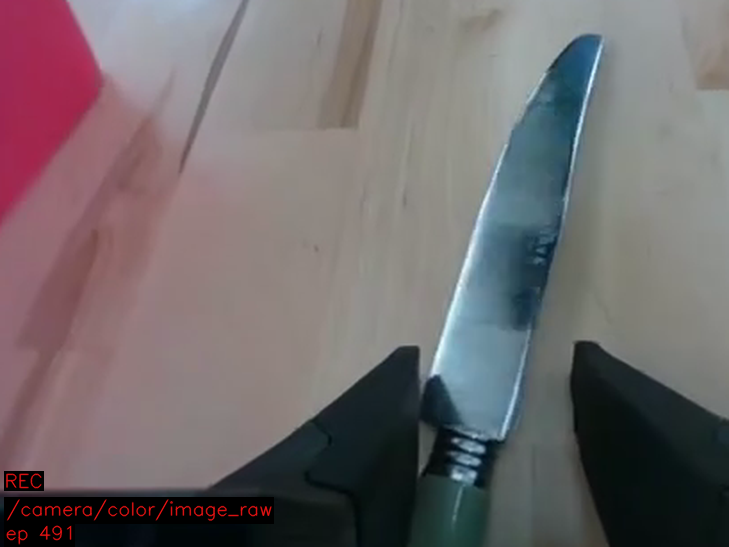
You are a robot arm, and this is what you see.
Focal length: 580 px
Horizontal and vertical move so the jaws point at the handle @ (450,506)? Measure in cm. Shift 0.9 centimetres to the left and 1.1 centimetres down.
